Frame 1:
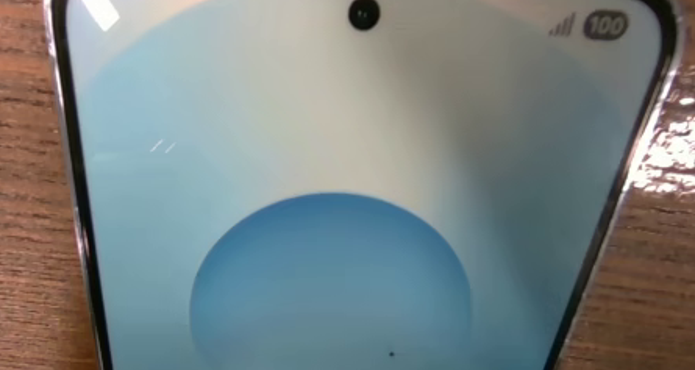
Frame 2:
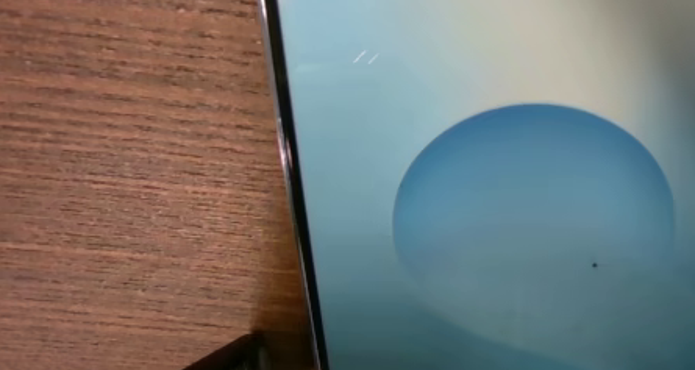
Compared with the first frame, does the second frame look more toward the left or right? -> left
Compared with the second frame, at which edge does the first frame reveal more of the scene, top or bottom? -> top
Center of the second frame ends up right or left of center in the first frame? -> left
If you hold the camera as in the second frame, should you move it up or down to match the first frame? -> up
